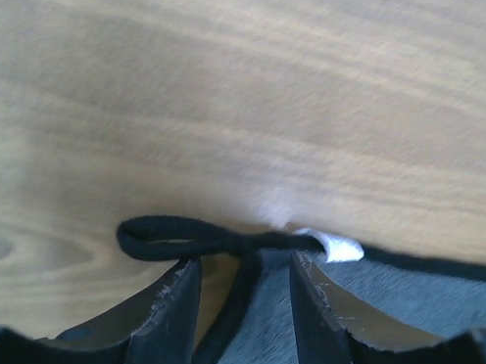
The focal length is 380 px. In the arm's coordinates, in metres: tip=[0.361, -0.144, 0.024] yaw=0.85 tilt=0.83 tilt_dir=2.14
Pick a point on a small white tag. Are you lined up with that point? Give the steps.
Small white tag: at (341, 249)
Spot straight below the gripper: (235, 251)
Error right in the picture ≈ 0.049 m
Error up in the picture ≈ -0.002 m
Picture right, in the arm's axes = (cos(yaw), sin(yaw)) = (cos(0.85), sin(0.85)) = (0.660, 0.751)
Picture up, in the arm's axes = (-sin(yaw), cos(yaw)) = (-0.751, 0.660)
Move = error right × picture right + error up × picture up = 0.049 × (0.660, 0.751) + (-0.002) × (-0.751, 0.660) = (0.034, 0.035) m
Goal = tip + move = (0.361, -0.144) + (0.034, 0.035) = (0.395, -0.109) m
Distance to move = √(0.034² + 0.035²) = 0.049 m
Lined up (within 0.02 m)? 0.049 ≥ 0.02, so no
